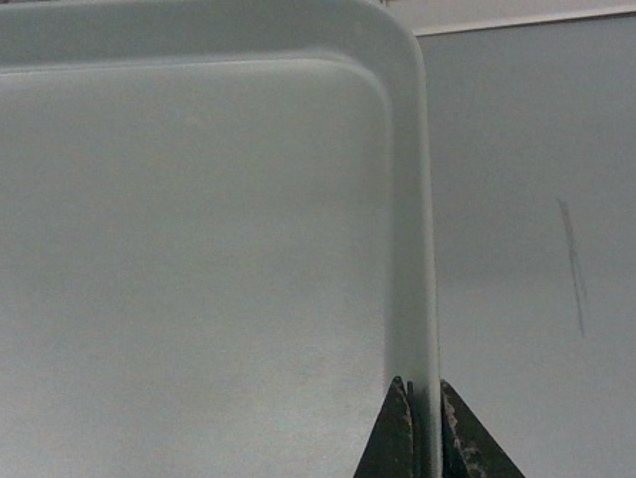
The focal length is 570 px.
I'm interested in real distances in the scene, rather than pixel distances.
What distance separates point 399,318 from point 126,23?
0.379 feet

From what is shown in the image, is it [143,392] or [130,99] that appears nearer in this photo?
[143,392]

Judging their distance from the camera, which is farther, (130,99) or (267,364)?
(130,99)

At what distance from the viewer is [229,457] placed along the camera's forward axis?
101 mm

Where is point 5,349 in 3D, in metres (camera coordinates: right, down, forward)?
(-0.064, 0.023, 0.121)

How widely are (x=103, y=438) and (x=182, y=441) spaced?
0.015 meters

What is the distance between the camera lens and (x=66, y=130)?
0.159 meters

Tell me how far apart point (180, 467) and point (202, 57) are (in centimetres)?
11.2

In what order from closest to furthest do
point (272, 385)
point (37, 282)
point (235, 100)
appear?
point (272, 385) < point (37, 282) < point (235, 100)

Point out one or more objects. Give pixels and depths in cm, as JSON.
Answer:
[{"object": "tray", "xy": [136, 274], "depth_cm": 12.7}]

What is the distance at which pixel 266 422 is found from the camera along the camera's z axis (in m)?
0.103

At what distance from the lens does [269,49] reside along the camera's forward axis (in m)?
0.163

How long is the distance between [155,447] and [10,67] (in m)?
0.130

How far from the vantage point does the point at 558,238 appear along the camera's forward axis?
1.052 meters

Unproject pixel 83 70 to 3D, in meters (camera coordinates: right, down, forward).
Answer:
(-0.067, -0.048, 0.172)

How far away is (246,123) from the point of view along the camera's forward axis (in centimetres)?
15.1

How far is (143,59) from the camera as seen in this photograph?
16.8cm

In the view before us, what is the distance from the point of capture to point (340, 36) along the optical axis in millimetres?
158
